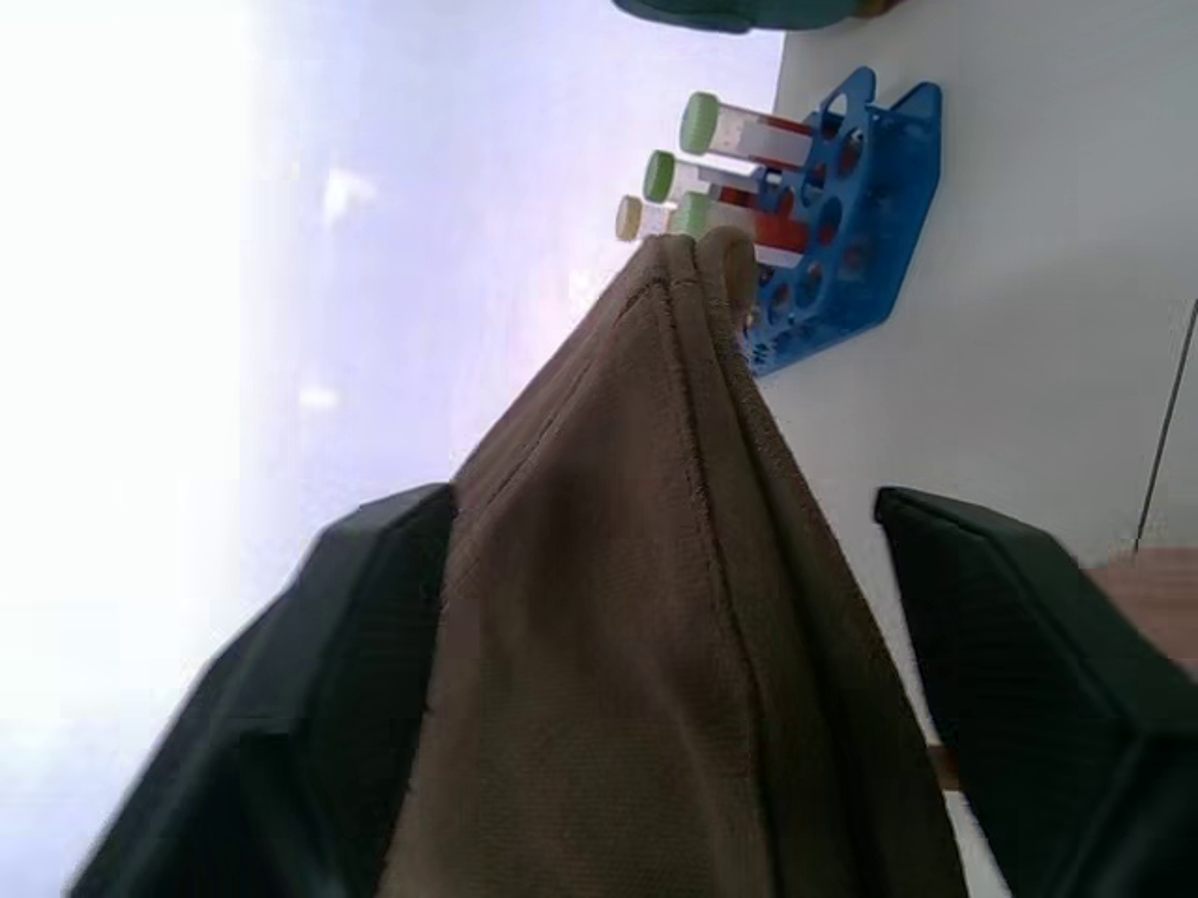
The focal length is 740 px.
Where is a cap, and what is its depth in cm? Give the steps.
Pixel: (701, 116)
Edge pixels: (692, 152), (706, 94)
Apparent size = √((706 - 692)² + (152 - 94)²) = 60 px
Real size ≈ 3.3 cm
Depth = focal length · real size / apparent size = 740 · 3.3 / 60 = 40.7 cm
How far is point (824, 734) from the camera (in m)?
0.084
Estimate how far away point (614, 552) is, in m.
0.106
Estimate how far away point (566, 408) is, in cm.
11.7
